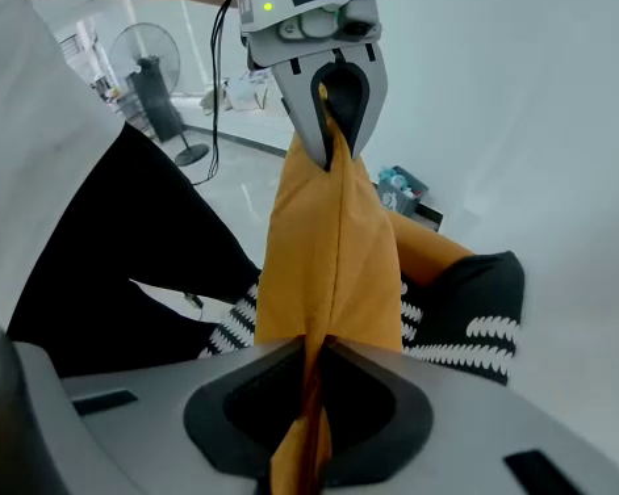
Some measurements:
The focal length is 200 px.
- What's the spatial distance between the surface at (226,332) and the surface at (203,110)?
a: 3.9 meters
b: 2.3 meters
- b: 2.3 meters
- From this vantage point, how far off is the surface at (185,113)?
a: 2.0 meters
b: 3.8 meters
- a: 2.0 meters
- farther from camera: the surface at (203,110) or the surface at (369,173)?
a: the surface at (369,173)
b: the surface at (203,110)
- b: the surface at (203,110)
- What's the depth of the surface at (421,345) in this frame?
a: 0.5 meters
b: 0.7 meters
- a: 0.5 meters
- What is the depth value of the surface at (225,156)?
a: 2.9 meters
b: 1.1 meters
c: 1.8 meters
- c: 1.8 meters
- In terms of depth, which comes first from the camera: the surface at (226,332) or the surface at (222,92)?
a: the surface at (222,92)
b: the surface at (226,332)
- b: the surface at (226,332)
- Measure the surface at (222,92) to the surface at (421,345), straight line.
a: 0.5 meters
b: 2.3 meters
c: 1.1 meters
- b: 2.3 meters
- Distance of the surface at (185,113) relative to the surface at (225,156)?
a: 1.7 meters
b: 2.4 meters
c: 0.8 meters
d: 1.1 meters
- d: 1.1 meters
